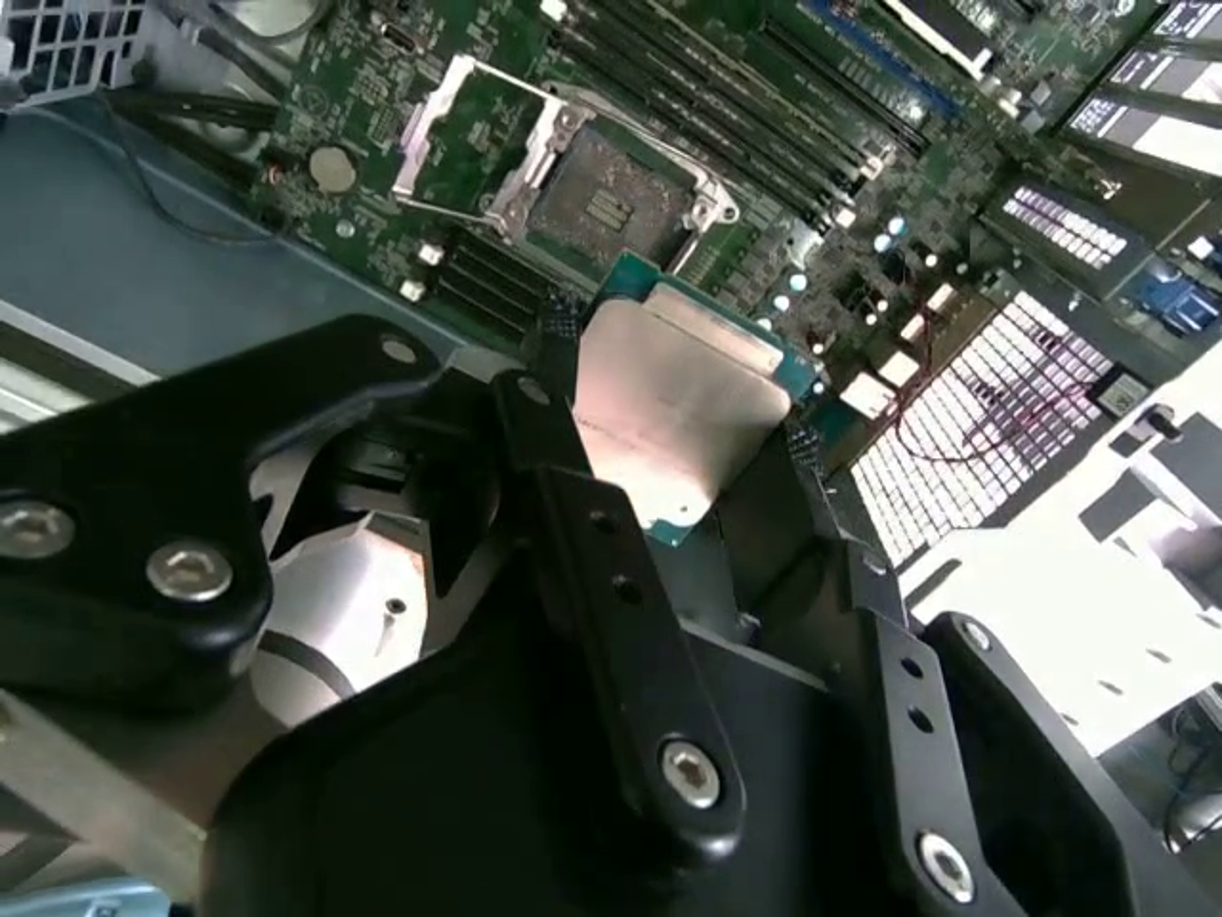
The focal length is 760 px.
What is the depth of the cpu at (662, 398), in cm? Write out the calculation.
True span ≈ 4.1 cm
Opposite edges: (581, 340), (749, 460)
Span in the image = √((749 − 581)² + (460 − 340)²) = 206 px
Depth = focal length × true span / span in the image = 760 × 4.1 / 206 = 15.1 cm
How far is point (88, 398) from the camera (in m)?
0.228
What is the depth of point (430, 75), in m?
0.317
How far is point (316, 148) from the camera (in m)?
0.331
